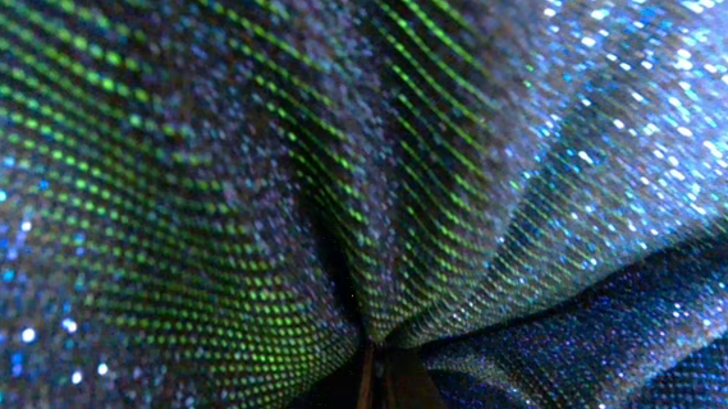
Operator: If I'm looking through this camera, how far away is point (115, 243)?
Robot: 7.2 cm.
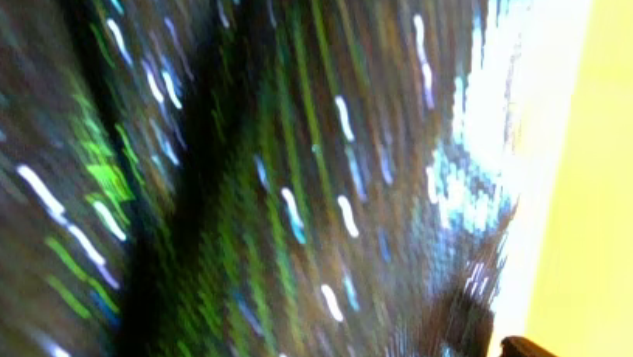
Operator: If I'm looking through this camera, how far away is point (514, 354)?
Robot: 9.1 cm.
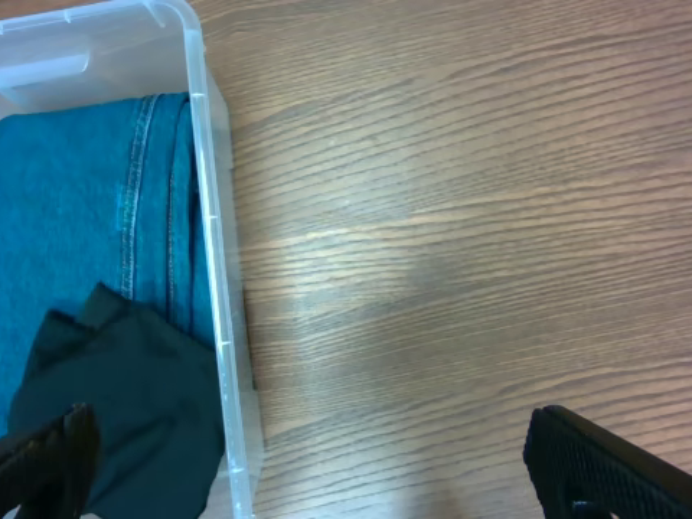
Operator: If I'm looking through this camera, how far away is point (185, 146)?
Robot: 35.8 cm.
